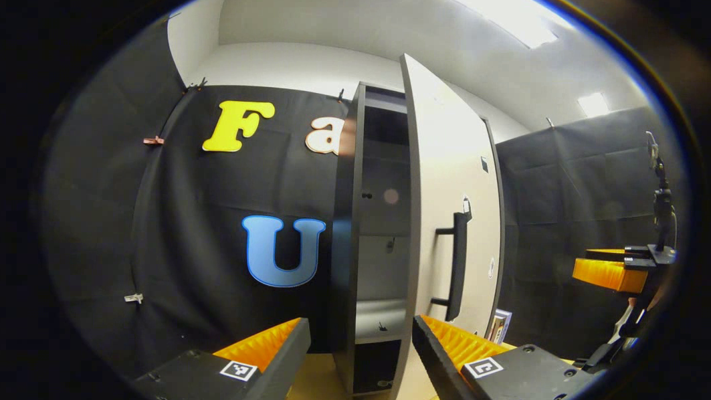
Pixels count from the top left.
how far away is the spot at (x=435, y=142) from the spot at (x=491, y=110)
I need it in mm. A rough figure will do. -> 1915
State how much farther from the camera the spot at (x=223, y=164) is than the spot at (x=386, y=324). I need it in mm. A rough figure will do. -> 309
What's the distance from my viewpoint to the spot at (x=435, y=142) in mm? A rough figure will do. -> 275
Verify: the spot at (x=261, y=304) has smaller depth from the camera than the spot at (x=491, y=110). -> Yes.
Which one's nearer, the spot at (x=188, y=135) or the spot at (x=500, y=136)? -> spot at (x=188, y=135)
